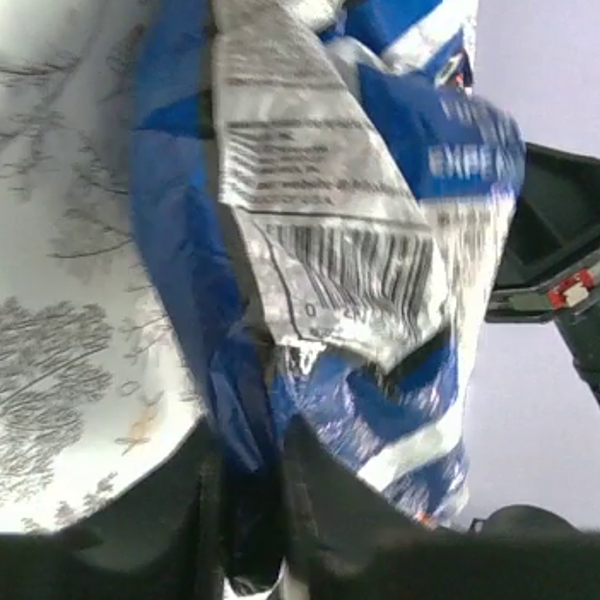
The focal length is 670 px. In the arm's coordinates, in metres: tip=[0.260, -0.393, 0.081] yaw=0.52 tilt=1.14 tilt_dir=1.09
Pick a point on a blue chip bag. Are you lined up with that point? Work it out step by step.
Blue chip bag: pixel (327, 183)
Going straight down, the gripper lands at: (27, 352)
Error right in the image ~ 0.021 m
Error up in the image ~ 0.049 m
Image right, in the arm's axes = (cos(yaw), sin(yaw)) = (cos(0.52), sin(0.52)) = (0.868, 0.497)
Image up, in the arm's axes = (-sin(yaw), cos(yaw)) = (-0.497, 0.868)
Move = error right * image right + error up * image up = 0.021 * (0.868, 0.497) + 0.049 * (-0.497, 0.868) = (-0.006, 0.053) m
New position = tip + move = (0.260, -0.393) + (-0.006, 0.053) = (0.254, -0.340) m
Distance to move = sqrt((-0.006)**2 + 0.053**2) = 0.053 m
Lined up (within 0.02 m)? 0.053 >= 0.02, so no
